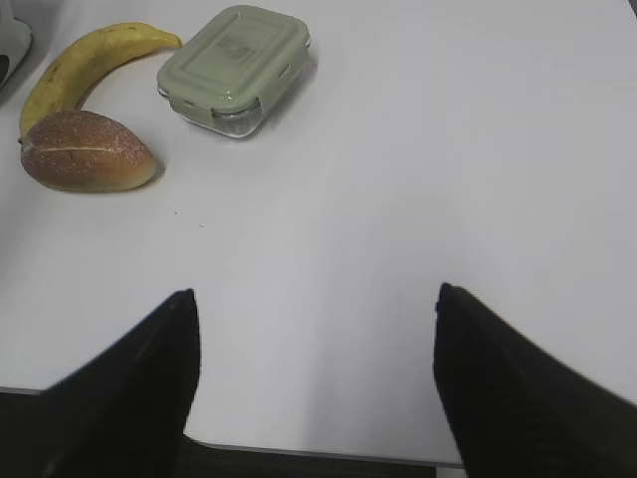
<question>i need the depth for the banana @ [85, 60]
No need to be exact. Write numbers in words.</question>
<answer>Four hundred ninety-five millimetres</answer>
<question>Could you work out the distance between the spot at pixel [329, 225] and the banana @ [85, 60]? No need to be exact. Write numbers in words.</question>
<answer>Three hundred nine millimetres</answer>
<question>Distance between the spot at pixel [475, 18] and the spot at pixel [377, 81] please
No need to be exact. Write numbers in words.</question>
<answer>One hundred fifty-four millimetres</answer>
